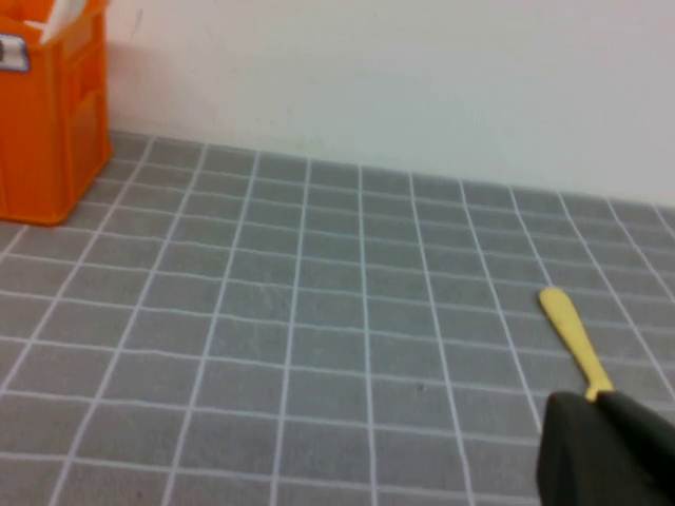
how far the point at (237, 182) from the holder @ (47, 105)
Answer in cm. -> around 18.6 cm
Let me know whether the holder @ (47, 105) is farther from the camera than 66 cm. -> no
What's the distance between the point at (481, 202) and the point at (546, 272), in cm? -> around 11.4 cm
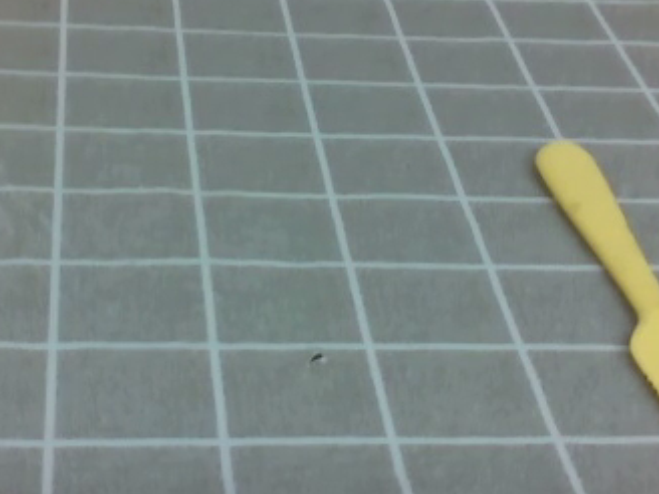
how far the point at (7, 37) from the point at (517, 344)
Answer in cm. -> around 25.6 cm
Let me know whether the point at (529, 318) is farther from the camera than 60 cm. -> no
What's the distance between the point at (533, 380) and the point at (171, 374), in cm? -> around 12.0 cm
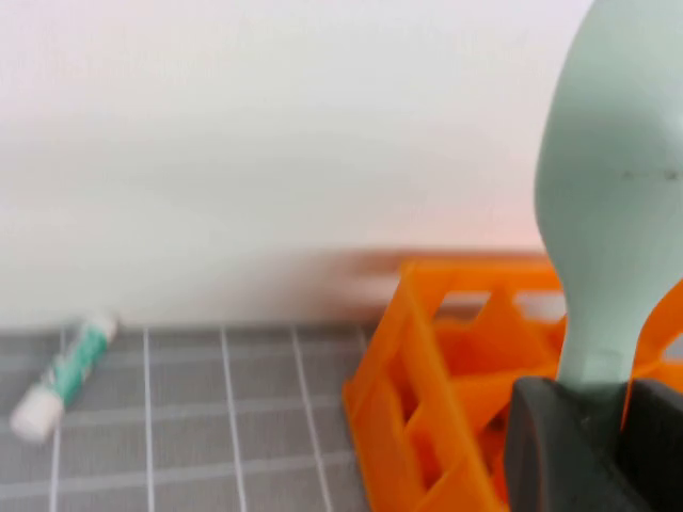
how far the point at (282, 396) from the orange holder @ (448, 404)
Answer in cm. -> around 16.7 cm
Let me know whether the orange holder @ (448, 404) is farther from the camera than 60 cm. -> no
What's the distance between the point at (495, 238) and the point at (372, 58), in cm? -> around 17.8 cm
